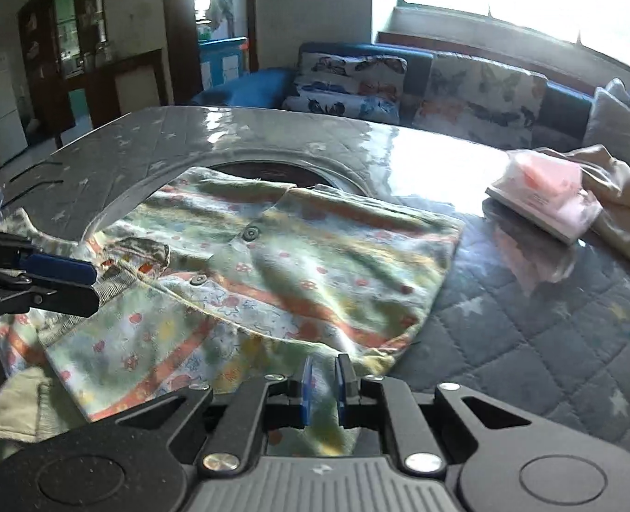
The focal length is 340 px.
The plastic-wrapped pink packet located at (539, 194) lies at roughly 31.0 centimeters from the camera.
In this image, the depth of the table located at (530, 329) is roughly 21.9 centimeters.
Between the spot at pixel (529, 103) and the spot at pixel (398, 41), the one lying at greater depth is the spot at pixel (398, 41).
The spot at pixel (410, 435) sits 6.2 centimeters from the camera.
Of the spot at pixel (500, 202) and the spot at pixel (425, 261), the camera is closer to the spot at pixel (425, 261).
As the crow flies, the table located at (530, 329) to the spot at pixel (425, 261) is 10.1 centimeters.
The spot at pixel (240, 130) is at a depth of 55.4 centimeters.
